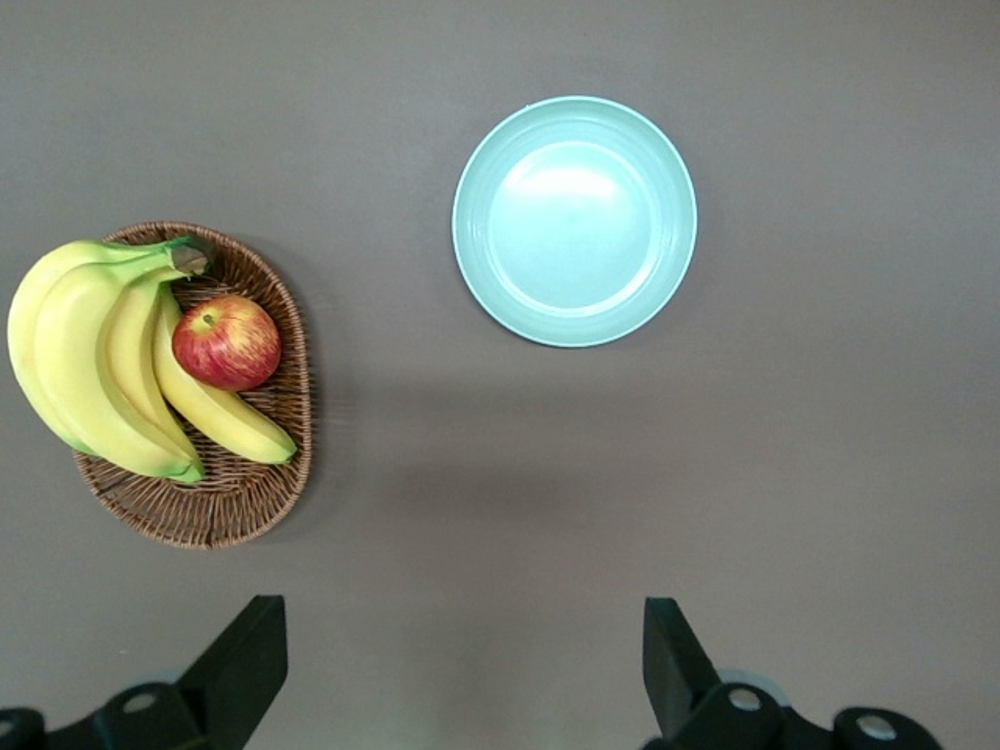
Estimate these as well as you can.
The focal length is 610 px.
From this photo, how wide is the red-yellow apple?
The estimated width of the red-yellow apple is 7.7cm.
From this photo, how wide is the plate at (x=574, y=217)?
The estimated width of the plate at (x=574, y=217) is 19.7cm.
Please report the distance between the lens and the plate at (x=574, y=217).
Seen from the camera, the plate at (x=574, y=217) lies at a depth of 50.4cm.
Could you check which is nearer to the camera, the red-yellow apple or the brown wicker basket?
Between the red-yellow apple and the brown wicker basket, the one more in the foreground is the red-yellow apple.
